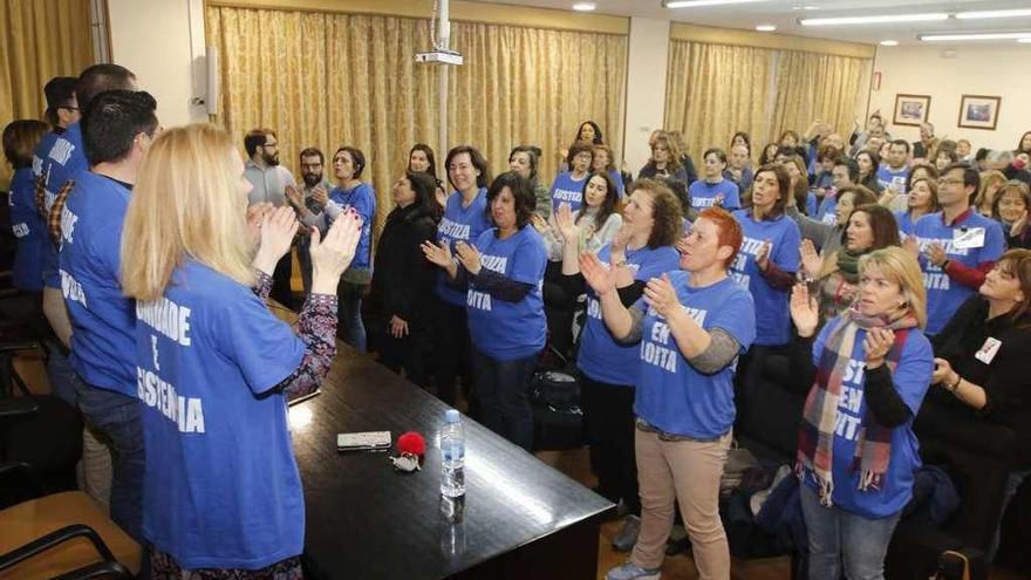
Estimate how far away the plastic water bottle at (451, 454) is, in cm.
200.4
